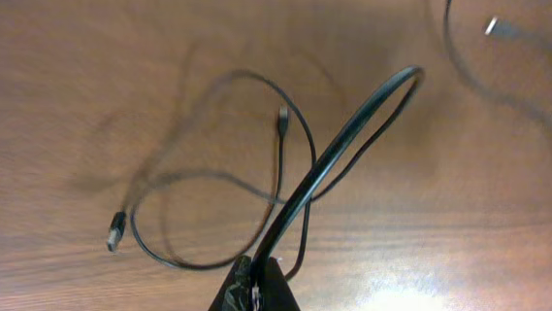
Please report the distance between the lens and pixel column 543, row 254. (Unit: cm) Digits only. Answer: 42.3
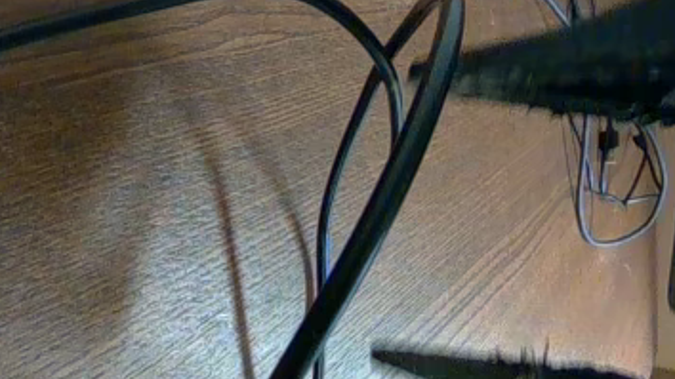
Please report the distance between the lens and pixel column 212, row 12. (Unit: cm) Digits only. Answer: 17.5
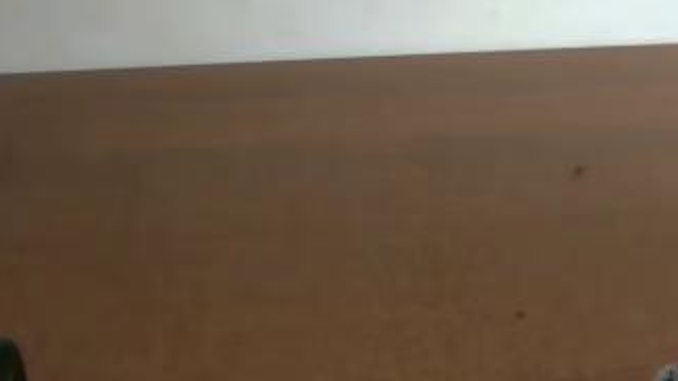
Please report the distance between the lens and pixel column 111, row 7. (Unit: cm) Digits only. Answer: 59.7
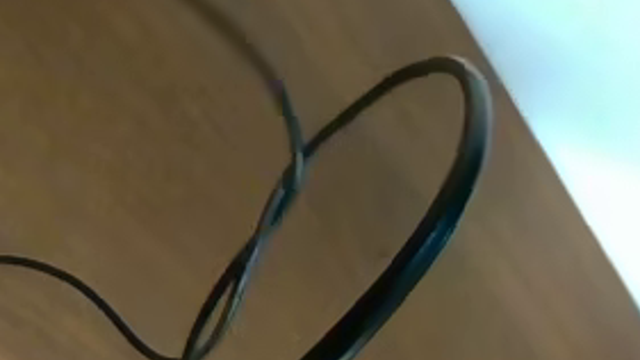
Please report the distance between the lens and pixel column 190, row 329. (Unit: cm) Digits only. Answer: 44.4
